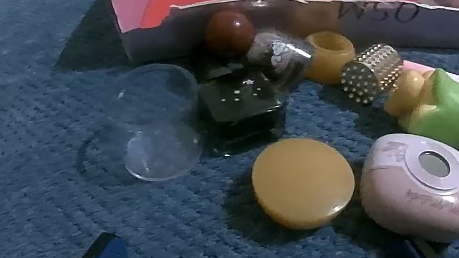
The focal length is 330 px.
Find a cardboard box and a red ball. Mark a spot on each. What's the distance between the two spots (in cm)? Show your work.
Cardboard box: at (313, 24), depth ≈ 18.8 cm
Red ball: at (230, 33), depth ≈ 15.6 cm
Difference across the image ≈ 5.0 cm
Depth difference = 18.8 - 15.6 = 3.2 cm
Distance = √(difference across the image² + depth difference²) = √(5.0² + 3.2²) = 5.9 cm
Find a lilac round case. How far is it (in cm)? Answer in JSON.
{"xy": [421, 187], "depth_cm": 10.5}
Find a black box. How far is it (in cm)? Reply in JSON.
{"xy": [241, 109], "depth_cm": 13.7}
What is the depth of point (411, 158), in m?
0.11
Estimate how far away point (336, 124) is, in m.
0.16
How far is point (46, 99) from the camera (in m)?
0.17
